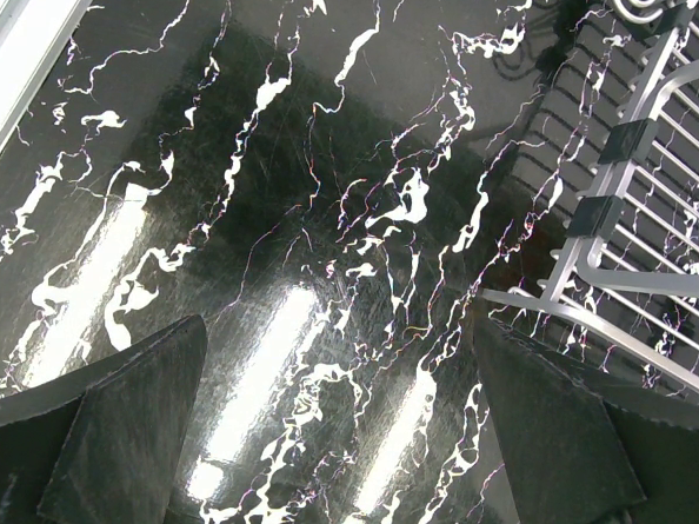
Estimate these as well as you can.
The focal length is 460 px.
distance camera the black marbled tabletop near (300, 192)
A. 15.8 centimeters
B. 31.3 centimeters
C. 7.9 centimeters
B

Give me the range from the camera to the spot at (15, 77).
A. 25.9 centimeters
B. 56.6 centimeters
A

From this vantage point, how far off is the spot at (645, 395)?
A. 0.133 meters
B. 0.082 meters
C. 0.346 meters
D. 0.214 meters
B

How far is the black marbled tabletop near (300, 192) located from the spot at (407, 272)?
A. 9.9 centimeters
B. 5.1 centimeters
A

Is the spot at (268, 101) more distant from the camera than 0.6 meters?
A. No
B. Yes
A

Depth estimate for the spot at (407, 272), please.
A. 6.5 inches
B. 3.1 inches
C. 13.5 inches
C

